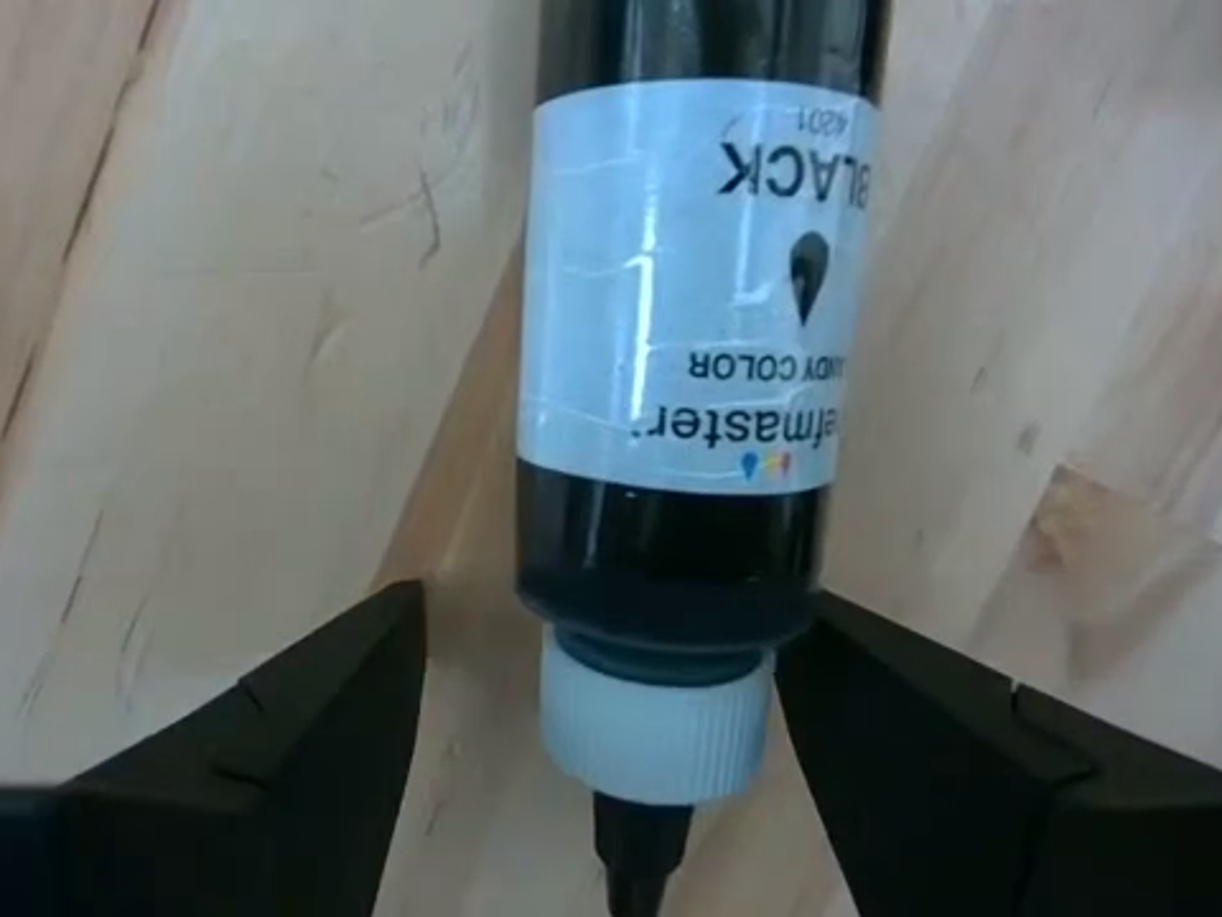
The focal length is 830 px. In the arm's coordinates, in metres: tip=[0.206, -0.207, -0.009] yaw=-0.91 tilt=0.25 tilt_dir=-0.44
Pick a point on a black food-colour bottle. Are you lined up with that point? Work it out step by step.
Black food-colour bottle: at (706, 126)
Going straight down, the gripper lands at: (605, 609)
Error right in the image ≈ -0.001 m
Error up in the image ≈ 0.056 m
Image right, in the arm's axes = (cos(yaw), sin(yaw)) = (cos(-0.91), sin(-0.91)) = (0.614, -0.790)
Image up, in the arm's axes = (-sin(yaw), cos(yaw)) = (0.790, 0.614)
Move = error right * image right + error up * image up = -0.001 * (0.614, -0.790) + 0.056 * (0.790, 0.614) = (0.044, 0.035) m
Goal = tip + move = (0.206, -0.207) + (0.044, 0.035) = (0.250, -0.172) m
Distance to move = sqrt(0.044^2 + 0.035^2) = 0.056 m
Lined up (within 0.02 m)? 0.056 >= 0.02, so no
